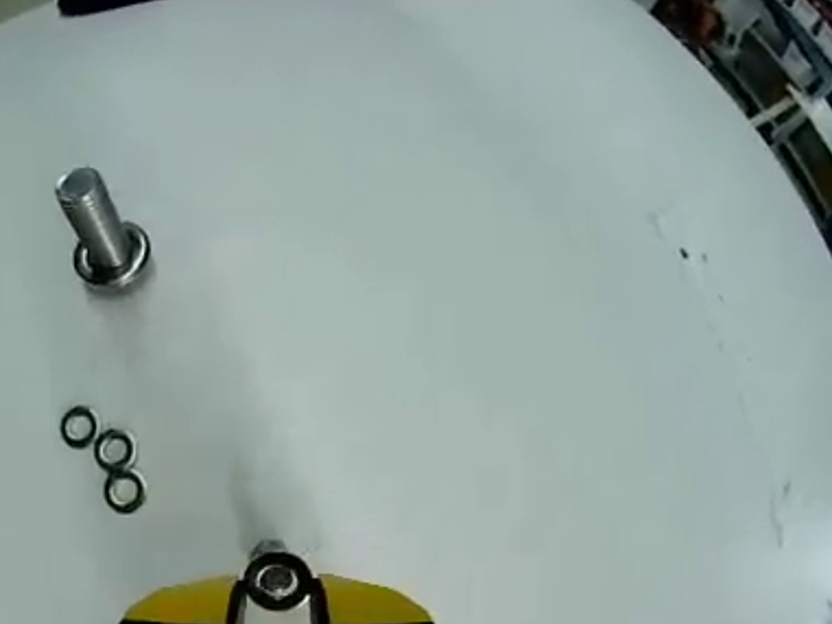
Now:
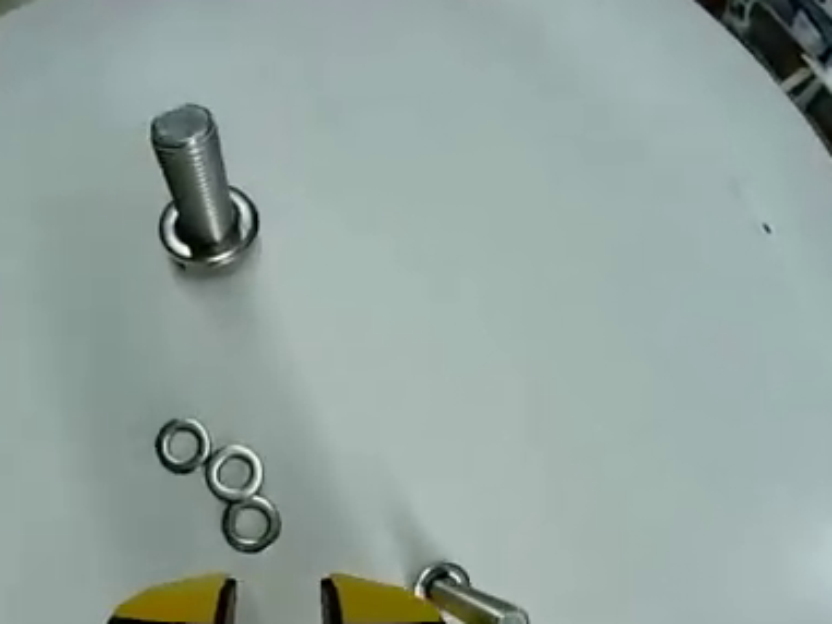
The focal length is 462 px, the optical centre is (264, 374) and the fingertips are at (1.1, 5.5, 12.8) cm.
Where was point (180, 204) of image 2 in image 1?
[85, 240]
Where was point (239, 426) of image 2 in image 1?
[124, 414]
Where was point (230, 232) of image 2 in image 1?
[126, 260]
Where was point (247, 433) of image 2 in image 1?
[130, 419]
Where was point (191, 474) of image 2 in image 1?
[84, 449]
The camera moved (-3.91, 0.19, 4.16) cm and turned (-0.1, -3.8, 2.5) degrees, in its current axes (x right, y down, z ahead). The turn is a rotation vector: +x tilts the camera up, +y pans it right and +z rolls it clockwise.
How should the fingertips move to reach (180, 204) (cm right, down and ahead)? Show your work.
Match in image 1: (85, 240)
Lens distortion: too large to triangulate
Depth by eye ≈ 14.3 cm
Right of the camera ≈ -2.8 cm
Down from the camera ≈ -5.6 cm
Offset = (right, down, depth) - fingertips = (-2.8, -5.6, 14.3) - (1.1, 5.5, 12.8) = (-3.9, -11.1, 1.5) cm
Between the fingers? no
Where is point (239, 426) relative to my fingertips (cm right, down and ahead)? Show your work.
Match in image 1: (124, 414)
Lens distortion: too large to triangulate
Depth by eye ≈ 15.6 cm
Right of the camera = (x - centre x) × depth / focal length = (239 - 264) × 15.6 / 462 = -0.8 cm
Down from the camera = (y - centre y) × depth / focal length = (426 - 374) × 15.6 / 462 = 1.8 cm
Offset = (right, down, depth) - fingertips = (-0.8, 1.8, 15.6) - (1.1, 5.5, 12.8) = (-1.9, -3.7, 2.8) cm
Between the fingers? no
